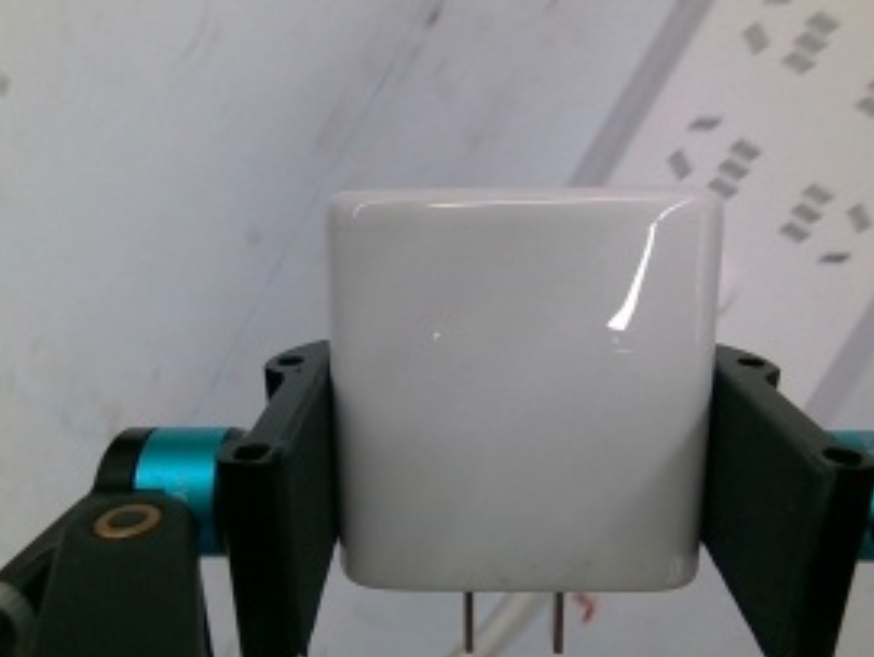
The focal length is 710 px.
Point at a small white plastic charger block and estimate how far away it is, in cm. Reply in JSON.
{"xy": [522, 299], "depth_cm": 8.9}
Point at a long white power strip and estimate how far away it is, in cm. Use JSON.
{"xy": [820, 111], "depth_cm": 20.9}
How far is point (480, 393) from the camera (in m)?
0.091
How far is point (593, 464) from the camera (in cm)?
9.2
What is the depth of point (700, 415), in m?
0.092
